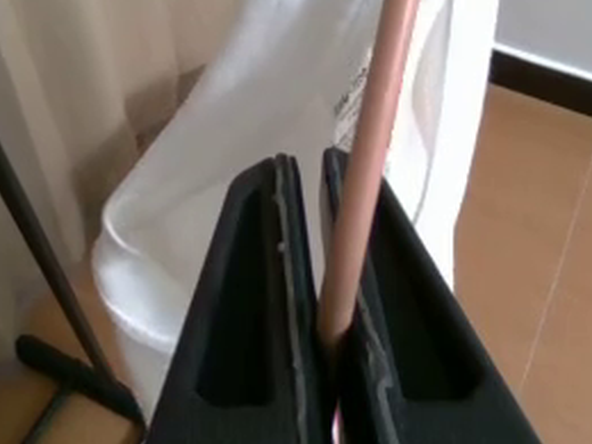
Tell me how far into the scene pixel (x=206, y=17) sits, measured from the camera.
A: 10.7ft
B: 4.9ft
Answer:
B
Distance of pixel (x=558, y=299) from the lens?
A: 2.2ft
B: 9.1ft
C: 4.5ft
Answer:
C
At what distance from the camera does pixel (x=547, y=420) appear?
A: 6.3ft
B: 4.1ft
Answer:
B
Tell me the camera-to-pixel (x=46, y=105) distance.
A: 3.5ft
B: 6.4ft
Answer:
A
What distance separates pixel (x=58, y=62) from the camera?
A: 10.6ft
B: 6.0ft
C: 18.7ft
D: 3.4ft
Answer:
D
